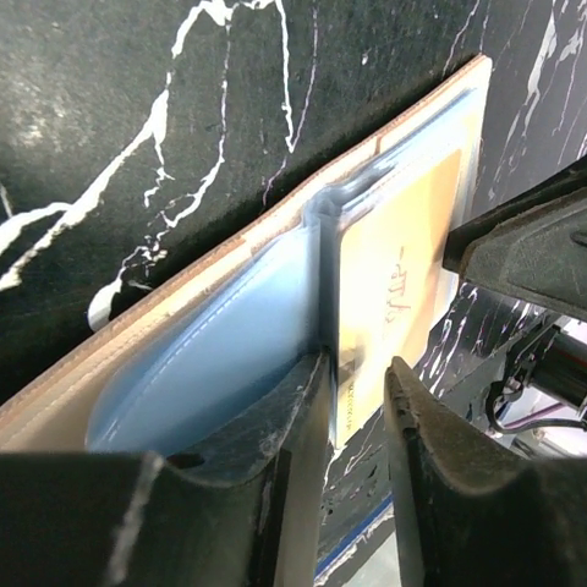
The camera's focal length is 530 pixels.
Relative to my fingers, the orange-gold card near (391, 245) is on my right.
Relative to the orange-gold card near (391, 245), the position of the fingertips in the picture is lower.
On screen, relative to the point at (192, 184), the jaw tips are lower.
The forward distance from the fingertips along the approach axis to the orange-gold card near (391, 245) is 23 millimetres.
